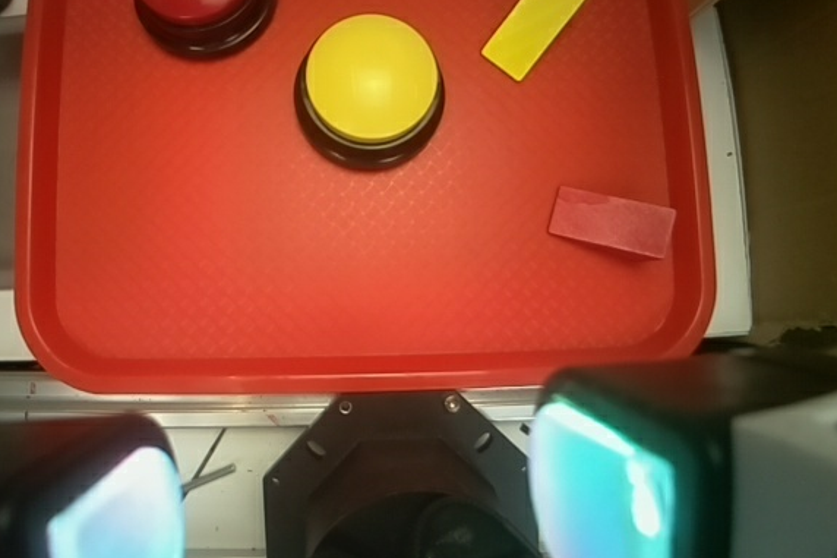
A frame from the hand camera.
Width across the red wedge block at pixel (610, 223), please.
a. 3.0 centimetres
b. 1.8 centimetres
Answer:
a. 3.0 centimetres
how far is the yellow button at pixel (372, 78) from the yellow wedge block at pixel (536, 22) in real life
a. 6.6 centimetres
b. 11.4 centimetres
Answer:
b. 11.4 centimetres
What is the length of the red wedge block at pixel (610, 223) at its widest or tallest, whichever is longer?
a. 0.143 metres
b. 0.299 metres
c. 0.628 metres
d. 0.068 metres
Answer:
d. 0.068 metres
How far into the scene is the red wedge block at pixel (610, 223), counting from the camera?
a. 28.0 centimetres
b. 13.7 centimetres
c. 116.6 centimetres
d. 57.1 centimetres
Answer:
a. 28.0 centimetres
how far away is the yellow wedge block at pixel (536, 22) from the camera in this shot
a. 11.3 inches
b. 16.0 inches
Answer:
a. 11.3 inches
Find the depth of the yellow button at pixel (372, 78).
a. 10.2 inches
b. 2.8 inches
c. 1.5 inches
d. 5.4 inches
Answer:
a. 10.2 inches
